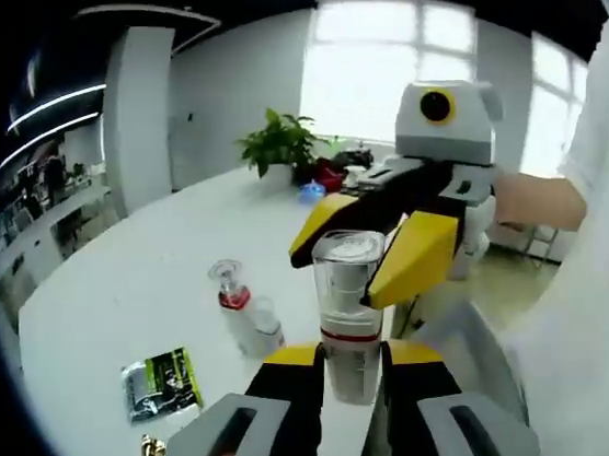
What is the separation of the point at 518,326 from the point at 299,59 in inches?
121.66

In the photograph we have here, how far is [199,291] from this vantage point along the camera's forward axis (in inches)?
18.40

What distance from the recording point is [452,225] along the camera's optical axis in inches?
3.10

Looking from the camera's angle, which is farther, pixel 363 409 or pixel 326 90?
pixel 326 90

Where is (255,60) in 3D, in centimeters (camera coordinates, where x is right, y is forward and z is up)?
(-65.4, 212.8, 192.1)

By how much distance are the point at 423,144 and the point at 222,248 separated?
0.58m

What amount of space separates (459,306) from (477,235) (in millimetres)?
187

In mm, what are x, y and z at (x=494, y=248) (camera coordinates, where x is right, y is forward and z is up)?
(1953, 1807, -189)

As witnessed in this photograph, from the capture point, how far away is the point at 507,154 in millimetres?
1484

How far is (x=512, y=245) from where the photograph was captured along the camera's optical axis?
1638 mm

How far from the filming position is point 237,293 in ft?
0.89

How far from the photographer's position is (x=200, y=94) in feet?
8.21

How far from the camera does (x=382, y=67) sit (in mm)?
1745

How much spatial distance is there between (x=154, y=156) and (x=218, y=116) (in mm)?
938

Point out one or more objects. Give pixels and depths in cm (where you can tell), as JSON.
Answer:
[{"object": "potted plant", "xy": [284, 147], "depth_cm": 90.9}, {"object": "white pump bottle", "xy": [351, 325], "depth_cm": 8.8}, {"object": "small white bottle", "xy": [261, 326], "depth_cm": 27.3}, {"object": "white table", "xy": [126, 280]}, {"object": "green packet", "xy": [161, 381]}, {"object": "gold wrapper", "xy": [151, 451]}]

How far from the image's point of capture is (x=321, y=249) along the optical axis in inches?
3.61

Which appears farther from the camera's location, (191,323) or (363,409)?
(191,323)

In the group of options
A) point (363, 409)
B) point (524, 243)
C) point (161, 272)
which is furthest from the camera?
point (524, 243)
